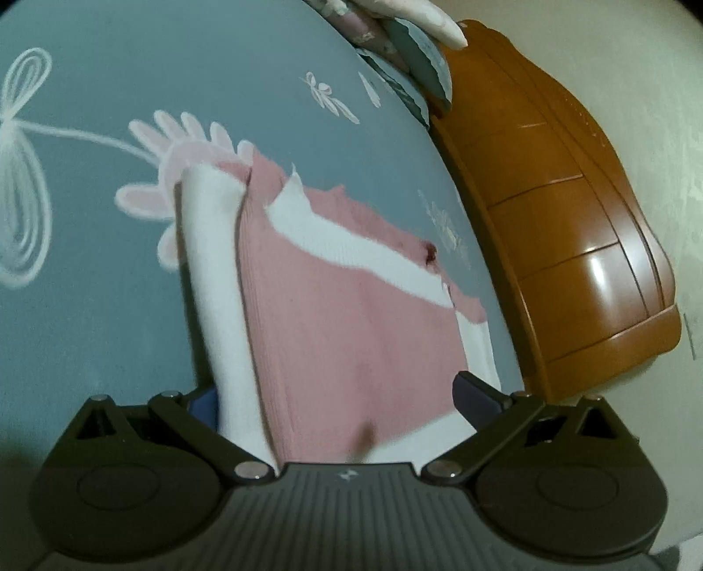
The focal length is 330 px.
[request] Find the distance between the spot at (580, 233) and the camera. Use centimeters.
[reply] 81.7 centimeters
[request] Straight-line distance, the spot at (505, 75) to the spot at (122, 394) in centimeters?
[reply] 156.4 centimeters
[request] Compute the depth of the spot at (505, 75) in camera coordinates. Use centimeters.
[reply] 104.4 centimeters
[request] Depth ordering question: the spot at (435, 278) in front of the spot at (136, 196) relative to the camera? (yes/no)
[reply] no
[request] Is the spot at (537, 141) further away from the camera than the spot at (578, 395)? (yes/no)
[reply] yes
